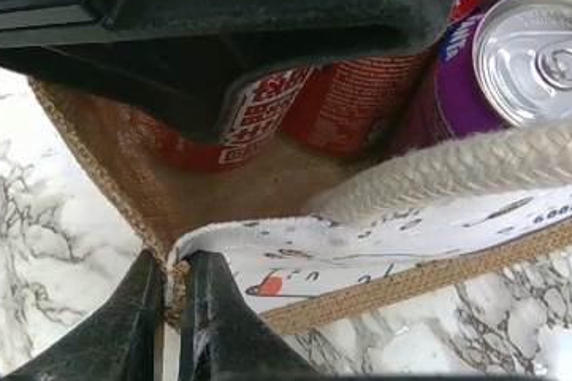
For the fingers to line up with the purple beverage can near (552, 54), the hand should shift eleven centimetres right.
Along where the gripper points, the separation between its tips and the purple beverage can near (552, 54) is six centimetres.
